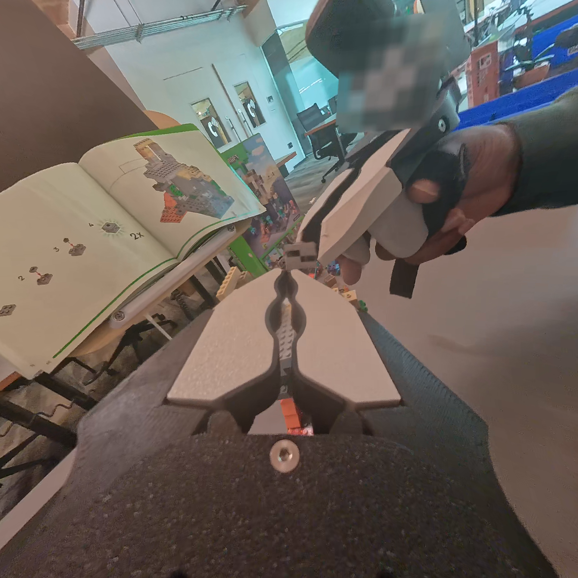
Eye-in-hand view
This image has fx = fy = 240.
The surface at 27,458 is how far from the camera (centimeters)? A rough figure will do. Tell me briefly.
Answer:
Around 172 cm.
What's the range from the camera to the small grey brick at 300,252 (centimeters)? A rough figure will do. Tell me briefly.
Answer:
Maybe 13 cm.
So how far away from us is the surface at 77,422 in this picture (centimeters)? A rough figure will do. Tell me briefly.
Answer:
Somewhere near 175 cm.
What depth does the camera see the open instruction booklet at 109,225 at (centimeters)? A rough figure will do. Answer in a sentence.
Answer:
The camera is 30 cm from the open instruction booklet at 109,225.
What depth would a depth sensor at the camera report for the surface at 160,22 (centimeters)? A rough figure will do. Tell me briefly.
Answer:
About 351 cm.
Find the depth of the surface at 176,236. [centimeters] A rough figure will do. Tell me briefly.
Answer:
Approximately 32 cm.
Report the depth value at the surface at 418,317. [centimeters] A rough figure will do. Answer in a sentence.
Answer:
Its depth is about 30 cm.
